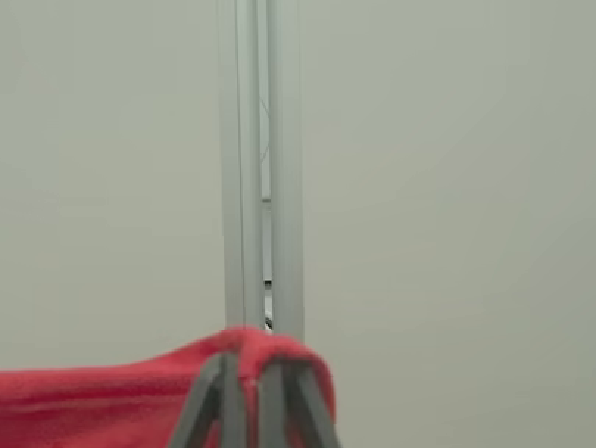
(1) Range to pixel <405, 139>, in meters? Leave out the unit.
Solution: 0.697
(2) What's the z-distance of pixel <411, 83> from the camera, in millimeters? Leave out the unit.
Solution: 701
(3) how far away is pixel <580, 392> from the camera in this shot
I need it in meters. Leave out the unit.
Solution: 0.650
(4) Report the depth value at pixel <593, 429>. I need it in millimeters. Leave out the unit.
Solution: 644
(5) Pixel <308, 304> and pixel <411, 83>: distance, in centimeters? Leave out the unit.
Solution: 23.1
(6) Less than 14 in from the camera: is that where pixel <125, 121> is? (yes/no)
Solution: No.
